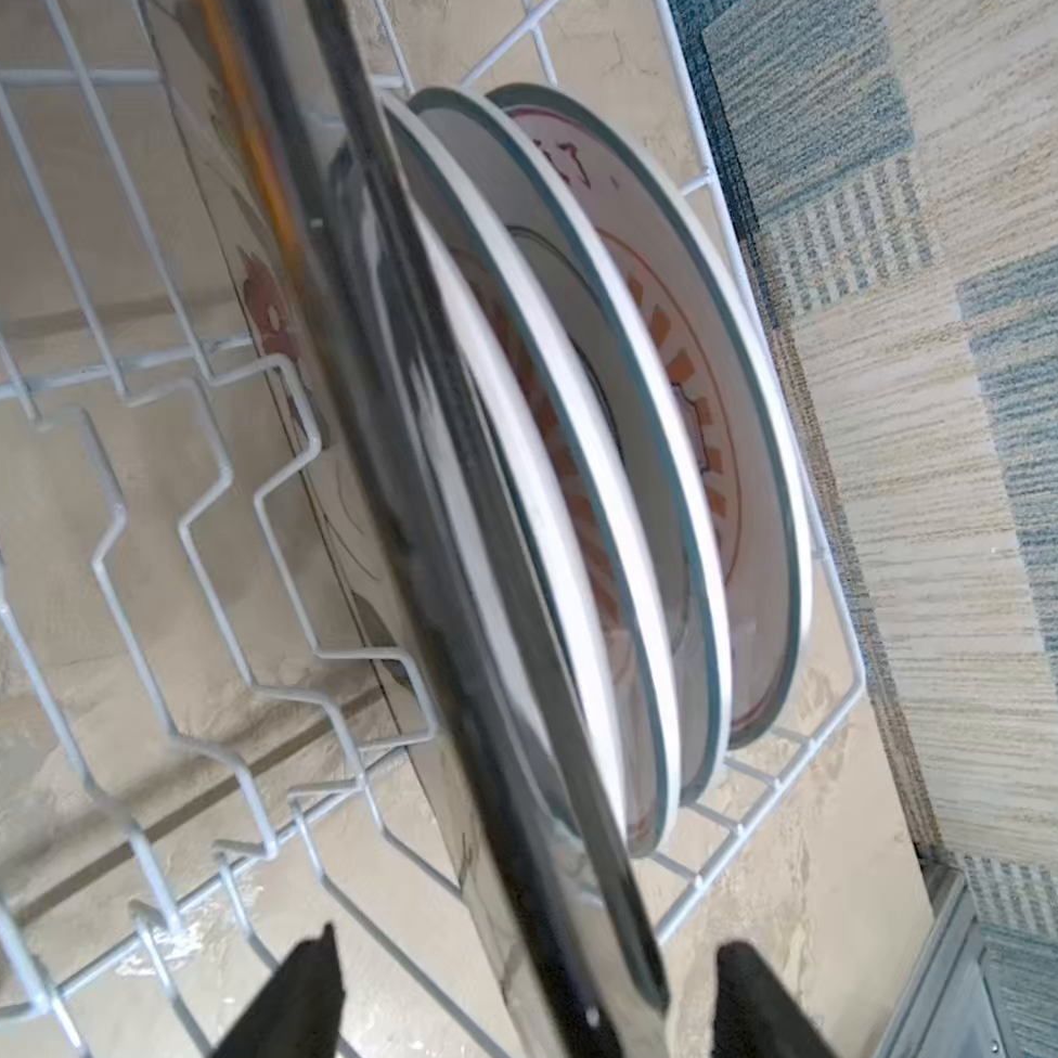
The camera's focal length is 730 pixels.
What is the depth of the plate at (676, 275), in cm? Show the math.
True size ≈ 13.0 cm
Opposite edges: (583, 105), (796, 673)
Size in pixels = √((796 - 583)² + (673 - 105)²) = 607 px
Depth = focal length × true size / size in pixels = 730 × 13.0 / 607 = 15.6 cm
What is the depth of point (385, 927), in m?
0.283
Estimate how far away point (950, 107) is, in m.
0.438
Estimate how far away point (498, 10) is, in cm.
37.0
